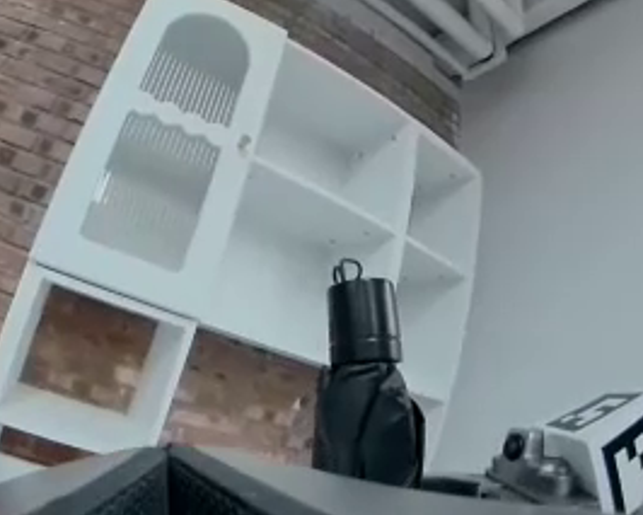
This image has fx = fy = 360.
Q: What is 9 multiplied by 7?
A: 9 multiplied by 7 is 63.
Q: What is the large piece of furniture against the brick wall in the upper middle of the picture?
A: A white shelving cabinet
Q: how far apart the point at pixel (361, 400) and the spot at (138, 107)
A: 57.2 centimetres
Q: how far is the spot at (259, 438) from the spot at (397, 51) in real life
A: 155.2 centimetres
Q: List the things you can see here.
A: White cabinet, brick wall, grey wall, ceiling pipes, black cylindrical object, black-and-white box
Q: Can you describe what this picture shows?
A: A tilted, low view shows a white cabinet with open shelves in front of a brick wall, with a black cylindrical object standing nearer the camera and a black-and-white marked box at the right.
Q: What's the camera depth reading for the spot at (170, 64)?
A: 58.2 centimetres
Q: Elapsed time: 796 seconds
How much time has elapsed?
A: 796 seconds
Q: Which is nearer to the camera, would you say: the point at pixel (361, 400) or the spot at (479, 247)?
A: the point at pixel (361, 400)
